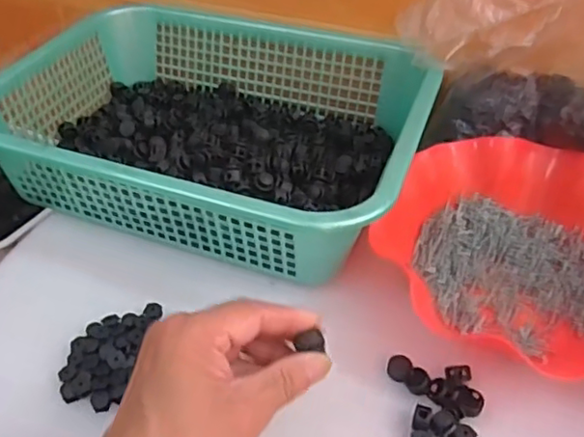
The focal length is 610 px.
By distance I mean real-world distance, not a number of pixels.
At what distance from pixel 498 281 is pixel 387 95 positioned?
22.9cm

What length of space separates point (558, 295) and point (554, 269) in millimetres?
26

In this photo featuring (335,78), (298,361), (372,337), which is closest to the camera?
(298,361)

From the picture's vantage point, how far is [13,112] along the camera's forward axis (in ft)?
1.860

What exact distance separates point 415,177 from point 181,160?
0.202 m

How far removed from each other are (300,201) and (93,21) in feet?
1.125

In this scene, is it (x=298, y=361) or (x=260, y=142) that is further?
(x=260, y=142)

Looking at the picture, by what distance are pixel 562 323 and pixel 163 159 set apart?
34.4cm

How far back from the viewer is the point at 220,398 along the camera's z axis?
293mm

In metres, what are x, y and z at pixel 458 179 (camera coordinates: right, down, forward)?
(0.144, -0.034, 0.545)

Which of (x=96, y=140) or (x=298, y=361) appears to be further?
(x=96, y=140)

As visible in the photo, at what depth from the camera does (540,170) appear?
540 mm

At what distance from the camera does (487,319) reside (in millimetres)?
474

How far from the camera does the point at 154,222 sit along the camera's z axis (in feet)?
1.636

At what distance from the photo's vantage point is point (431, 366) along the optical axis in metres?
0.440

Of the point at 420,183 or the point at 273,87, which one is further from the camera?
the point at 273,87

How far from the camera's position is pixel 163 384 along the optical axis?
0.288 metres

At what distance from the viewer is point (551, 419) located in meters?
0.418

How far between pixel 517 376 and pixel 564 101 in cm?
24.8

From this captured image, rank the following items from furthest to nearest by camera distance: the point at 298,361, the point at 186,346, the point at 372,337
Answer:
the point at 372,337 > the point at 298,361 > the point at 186,346

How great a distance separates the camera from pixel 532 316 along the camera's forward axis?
1.573ft

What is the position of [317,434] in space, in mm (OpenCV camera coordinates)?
(15, 141, 405)

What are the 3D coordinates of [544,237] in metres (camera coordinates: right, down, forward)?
(0.209, 0.016, 0.526)
